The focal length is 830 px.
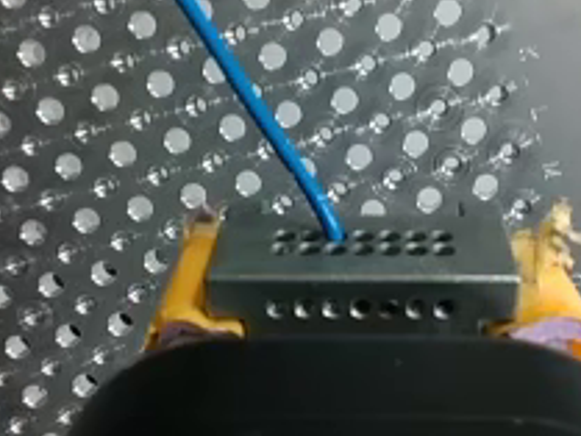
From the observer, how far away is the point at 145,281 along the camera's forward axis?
0.31 meters

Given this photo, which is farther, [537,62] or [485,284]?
[537,62]

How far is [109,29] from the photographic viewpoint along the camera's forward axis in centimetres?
28.9

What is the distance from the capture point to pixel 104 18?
0.945ft

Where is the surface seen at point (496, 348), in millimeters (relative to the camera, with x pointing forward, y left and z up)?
(86, -21, -14)

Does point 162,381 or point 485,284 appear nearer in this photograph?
point 162,381

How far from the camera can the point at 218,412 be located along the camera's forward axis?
0.08 metres

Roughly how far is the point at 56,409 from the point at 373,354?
0.26m

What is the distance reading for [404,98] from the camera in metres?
0.28

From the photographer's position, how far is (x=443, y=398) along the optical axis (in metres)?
0.08

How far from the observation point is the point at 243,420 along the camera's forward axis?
0.08 meters

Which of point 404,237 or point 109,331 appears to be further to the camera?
point 109,331

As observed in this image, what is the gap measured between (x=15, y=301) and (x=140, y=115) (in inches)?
3.36

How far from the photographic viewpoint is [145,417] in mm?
79

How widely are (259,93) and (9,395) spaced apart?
0.15 metres

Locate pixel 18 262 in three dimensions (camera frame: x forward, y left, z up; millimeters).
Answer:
(316, 100, -16)

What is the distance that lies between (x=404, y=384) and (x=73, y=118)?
0.24m

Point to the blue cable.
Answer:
(229, 70)

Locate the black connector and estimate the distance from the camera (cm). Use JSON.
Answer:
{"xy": [354, 265], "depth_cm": 11.5}
